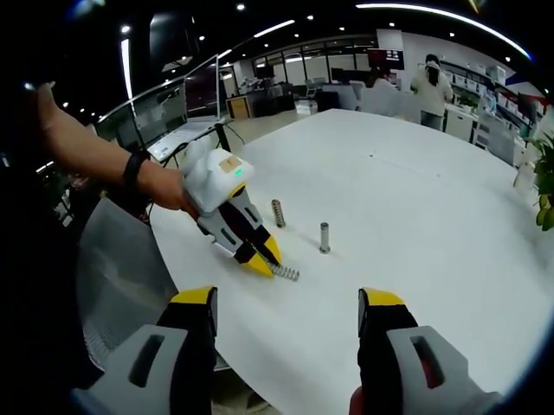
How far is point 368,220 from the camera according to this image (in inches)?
12.38

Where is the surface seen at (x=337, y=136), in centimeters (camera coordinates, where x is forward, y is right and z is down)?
(64.8, 20.6, -29.2)

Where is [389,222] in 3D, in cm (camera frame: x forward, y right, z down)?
(29.8, 19.3, 2.1)

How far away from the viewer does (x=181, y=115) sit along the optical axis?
455.5 centimetres

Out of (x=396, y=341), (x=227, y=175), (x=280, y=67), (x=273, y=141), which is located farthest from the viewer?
(x=280, y=67)

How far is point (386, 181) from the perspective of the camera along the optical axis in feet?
1.29

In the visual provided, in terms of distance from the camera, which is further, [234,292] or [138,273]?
[138,273]

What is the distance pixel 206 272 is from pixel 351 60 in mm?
6118

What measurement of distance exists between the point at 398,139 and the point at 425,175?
0.27 metres

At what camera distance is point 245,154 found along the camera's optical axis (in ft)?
2.12

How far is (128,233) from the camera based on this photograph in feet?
1.09

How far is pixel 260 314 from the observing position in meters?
0.22

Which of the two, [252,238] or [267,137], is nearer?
[252,238]

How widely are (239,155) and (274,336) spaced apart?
0.61 m

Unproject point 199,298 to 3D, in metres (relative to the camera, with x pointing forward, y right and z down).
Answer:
(0.087, -0.048, 0.049)

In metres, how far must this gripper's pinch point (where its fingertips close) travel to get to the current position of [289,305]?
0.12

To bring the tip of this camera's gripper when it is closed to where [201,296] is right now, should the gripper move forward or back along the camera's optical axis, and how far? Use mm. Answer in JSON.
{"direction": "back", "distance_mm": 37}

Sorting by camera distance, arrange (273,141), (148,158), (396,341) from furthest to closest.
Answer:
(273,141)
(148,158)
(396,341)

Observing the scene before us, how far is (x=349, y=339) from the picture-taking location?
174 mm

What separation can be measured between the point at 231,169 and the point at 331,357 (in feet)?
0.81

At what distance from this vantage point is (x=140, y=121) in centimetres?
390.3

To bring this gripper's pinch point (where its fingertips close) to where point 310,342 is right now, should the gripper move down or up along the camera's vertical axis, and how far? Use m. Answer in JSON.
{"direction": "down", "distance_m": 0.099}

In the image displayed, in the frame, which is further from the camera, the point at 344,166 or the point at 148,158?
the point at 344,166

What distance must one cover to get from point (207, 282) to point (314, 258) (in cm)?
18.1

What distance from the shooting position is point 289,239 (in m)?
0.32

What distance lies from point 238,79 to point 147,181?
6272 millimetres

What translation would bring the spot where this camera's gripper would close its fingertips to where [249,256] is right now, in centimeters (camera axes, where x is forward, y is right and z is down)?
(11.2, -5.0, -0.2)
